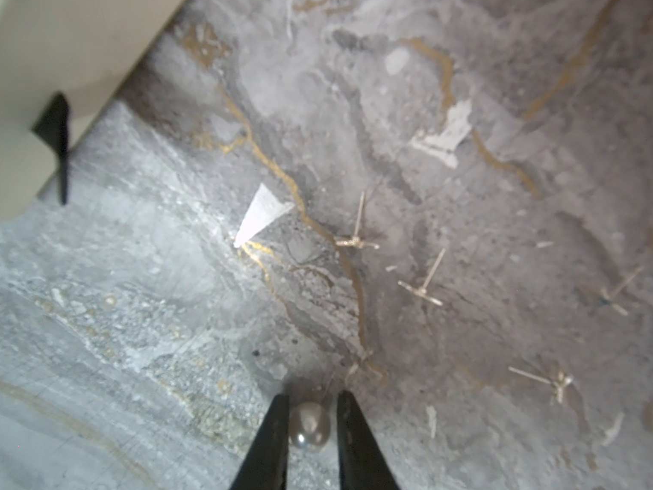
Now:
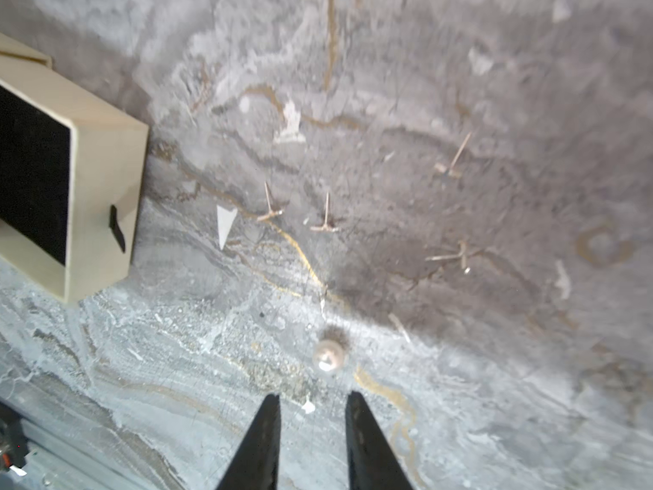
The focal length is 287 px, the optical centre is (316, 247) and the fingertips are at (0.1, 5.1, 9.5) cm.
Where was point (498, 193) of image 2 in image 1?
[620, 335]
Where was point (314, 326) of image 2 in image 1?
[326, 389]
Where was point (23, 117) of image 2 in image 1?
out of view
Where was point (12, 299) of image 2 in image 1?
out of view
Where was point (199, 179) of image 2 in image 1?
[250, 129]
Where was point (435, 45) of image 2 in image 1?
out of view
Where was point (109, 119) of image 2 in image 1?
out of view
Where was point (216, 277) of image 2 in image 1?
[203, 280]
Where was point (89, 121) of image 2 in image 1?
out of view
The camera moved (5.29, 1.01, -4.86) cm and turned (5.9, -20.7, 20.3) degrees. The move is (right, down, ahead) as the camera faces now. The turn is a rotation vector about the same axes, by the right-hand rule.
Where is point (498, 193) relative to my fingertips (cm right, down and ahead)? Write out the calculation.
Match in image 1: (620, 335)
Lens distortion: small
With the camera's turn undone = (620, 335) rotated by (-5.9, 20.7, -20.3) degrees = (1061, 217)
Shift in x = 1061 - 498 = 563 px
Pixels from centre = 1061 - 316 = 745 px
Depth = (focal length * move right - pixels from centre * move ahead) / shift = (287 * 5.29 - 745 * (-4.86)) / 563 = (1518.23 - (-3620.7)) / 563 = 5138.93 / 563 = 9.1 cm
Right of the camera = (x - centre x) * depth / focal length = (498 - 316) * 9.1 / 287 = 5.8 cm
Down from the camera = (y - centre y) * depth / focal length = (193 - 247) * 9.1 / 287 = -1.7 cm
Offset = (right, down, depth) - fingertips = (5.8, -1.7, 9.1) - (0.1, 5.1, 9.5) = (5.7, -6.8, -0.4) cm
Is that point where the fingertips would close? no
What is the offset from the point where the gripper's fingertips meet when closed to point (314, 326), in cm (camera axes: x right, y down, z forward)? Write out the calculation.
Match in image 1: (326, 389)
Lens distortion: small
With the camera's turn undone = (326, 389) rotated by (-5.9, 20.7, -20.3) degrees = (505, 413)
Shift in x = 505 - 314 = 191 px
Pixels from centre = 505 - 316 = 189 px
Depth = (focal length * move right - pixels from centre * move ahead) / shift = (287 * 5.29 - 189 * (-4.86)) / 191 = (1518.23 - (-918.54)) / 191 = 2436.77 / 191 = 12.8 cm
Right of the camera ≈ -0.1 cm
Down from the camera ≈ 3.3 cm
Offset = (right, down, depth) - fingertips = (-0.1, 3.3, 12.8) - (0.1, 5.1, 9.5) = (-0.2, -1.8, 3.3) cm
Is that point where the fingertips would close? no
